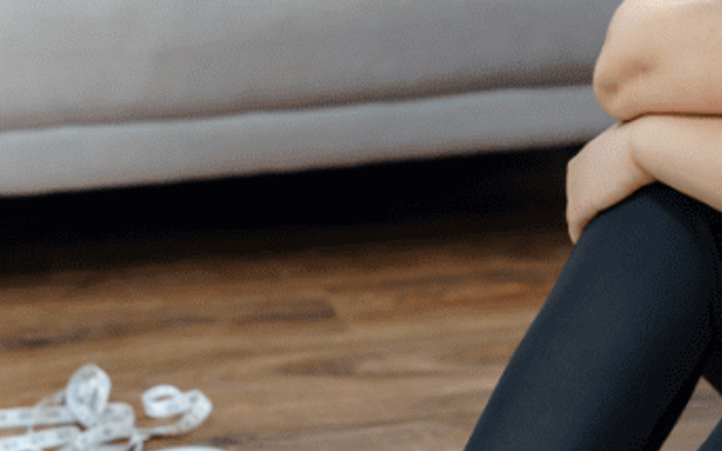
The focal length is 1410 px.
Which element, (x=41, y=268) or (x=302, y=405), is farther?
(x=41, y=268)

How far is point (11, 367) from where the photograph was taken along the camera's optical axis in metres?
1.57

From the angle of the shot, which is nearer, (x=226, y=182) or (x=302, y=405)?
(x=302, y=405)

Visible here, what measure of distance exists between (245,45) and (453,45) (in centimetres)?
26

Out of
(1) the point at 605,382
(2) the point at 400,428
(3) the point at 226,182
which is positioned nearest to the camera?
(1) the point at 605,382

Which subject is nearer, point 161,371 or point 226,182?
point 161,371

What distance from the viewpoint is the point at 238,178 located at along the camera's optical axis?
2.25 meters

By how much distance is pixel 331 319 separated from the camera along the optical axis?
169 centimetres

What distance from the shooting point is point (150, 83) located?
1713 millimetres

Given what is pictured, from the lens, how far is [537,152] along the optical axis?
2.38m

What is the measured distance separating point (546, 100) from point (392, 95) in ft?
0.73

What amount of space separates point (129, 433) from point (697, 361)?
0.65 metres

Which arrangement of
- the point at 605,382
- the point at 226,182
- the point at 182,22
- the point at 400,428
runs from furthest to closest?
1. the point at 226,182
2. the point at 182,22
3. the point at 400,428
4. the point at 605,382

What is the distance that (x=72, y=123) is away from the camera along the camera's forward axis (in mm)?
1739

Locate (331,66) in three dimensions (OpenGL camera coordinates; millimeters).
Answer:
(-36, 196, -1746)

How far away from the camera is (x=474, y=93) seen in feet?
6.04

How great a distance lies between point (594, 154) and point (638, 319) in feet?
0.50

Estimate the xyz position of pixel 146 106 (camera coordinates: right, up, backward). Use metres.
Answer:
(-0.26, 0.14, -1.73)

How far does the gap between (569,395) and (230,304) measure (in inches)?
34.4

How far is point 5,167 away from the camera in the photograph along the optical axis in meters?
1.74

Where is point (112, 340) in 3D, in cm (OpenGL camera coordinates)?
(-28, -13, -163)

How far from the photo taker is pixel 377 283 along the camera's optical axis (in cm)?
180

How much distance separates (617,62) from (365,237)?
38.0 inches
